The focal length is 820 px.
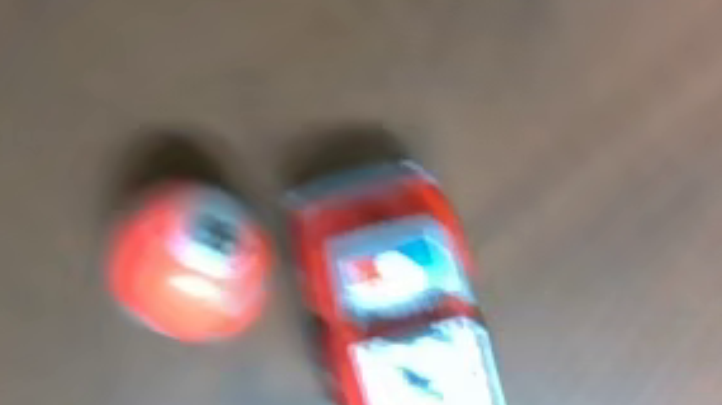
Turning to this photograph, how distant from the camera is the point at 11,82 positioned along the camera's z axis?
32.2cm

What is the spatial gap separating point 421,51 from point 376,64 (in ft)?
0.061

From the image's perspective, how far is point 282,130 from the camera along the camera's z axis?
0.336 m

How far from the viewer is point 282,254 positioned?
0.336 metres

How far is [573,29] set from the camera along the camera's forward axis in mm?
350

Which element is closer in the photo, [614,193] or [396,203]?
[396,203]

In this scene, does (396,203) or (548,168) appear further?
(548,168)

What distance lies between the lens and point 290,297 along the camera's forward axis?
1.105 feet

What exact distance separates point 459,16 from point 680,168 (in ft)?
0.350

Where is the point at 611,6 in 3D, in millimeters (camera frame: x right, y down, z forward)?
(96, -77, 351)

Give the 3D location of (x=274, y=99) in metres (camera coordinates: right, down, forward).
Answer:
(-0.036, -0.041, 0.335)

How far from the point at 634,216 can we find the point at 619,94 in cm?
4.9

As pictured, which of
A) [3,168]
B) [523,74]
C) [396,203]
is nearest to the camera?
[396,203]

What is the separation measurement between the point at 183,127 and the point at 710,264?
21.9 cm

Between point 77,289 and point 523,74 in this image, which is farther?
point 523,74

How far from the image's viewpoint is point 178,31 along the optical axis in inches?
13.02

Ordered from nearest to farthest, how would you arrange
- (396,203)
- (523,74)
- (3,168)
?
(396,203), (3,168), (523,74)

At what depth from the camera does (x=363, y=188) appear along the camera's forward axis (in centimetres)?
30.1

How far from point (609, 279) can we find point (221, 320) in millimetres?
161

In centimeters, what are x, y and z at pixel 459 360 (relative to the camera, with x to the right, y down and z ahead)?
(3.0, 5.0, 26.5)

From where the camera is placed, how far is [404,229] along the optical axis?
27.6cm

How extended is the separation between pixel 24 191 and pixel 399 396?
6.87 inches

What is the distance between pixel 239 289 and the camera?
0.287m
